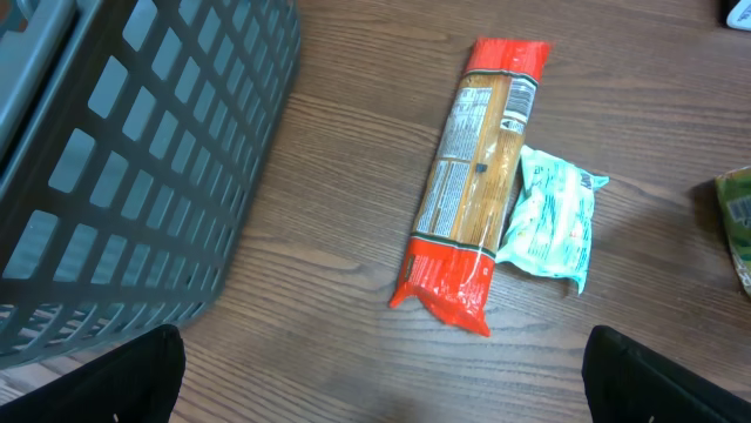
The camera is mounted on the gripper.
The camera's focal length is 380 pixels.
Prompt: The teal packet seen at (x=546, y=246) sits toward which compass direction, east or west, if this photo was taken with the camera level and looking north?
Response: east

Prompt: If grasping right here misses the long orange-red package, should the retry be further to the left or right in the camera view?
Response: right

